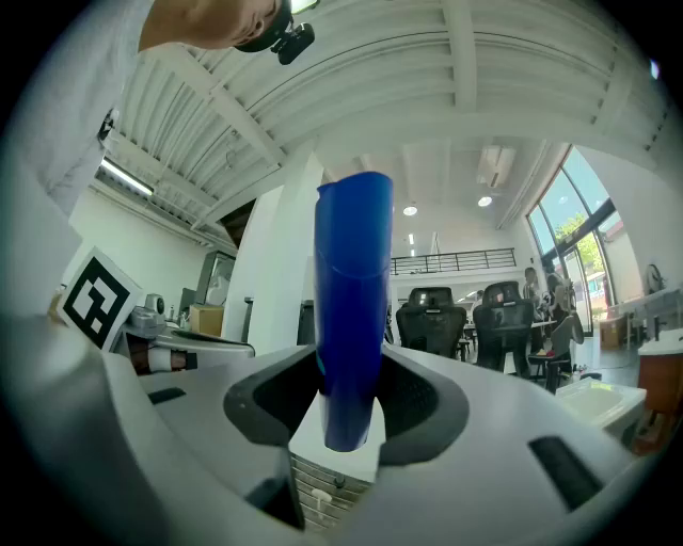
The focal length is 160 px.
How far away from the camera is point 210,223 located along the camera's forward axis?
2.49m

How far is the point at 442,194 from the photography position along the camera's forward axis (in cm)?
490.7

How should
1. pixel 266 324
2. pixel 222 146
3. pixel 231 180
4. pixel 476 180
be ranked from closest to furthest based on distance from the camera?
pixel 266 324 < pixel 222 146 < pixel 231 180 < pixel 476 180

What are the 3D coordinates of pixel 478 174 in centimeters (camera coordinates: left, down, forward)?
(-400.8, -287.2, 369.6)

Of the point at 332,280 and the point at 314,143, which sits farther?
the point at 314,143

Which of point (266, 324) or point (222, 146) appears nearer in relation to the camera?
point (266, 324)

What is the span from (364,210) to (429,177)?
5880 millimetres

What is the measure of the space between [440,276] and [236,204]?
603.1 cm

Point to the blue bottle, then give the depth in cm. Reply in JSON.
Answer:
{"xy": [352, 288], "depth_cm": 6.6}

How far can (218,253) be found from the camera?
2089 millimetres

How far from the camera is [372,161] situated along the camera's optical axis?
4358 mm

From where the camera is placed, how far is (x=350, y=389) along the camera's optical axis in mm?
72

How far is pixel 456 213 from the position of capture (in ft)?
17.45

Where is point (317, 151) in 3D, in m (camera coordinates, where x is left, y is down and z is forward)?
(0.292, -1.150, 1.381)

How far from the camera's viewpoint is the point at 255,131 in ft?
3.87

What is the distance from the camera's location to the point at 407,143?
3.796ft

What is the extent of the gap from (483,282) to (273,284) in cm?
631.8

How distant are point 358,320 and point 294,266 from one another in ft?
3.50
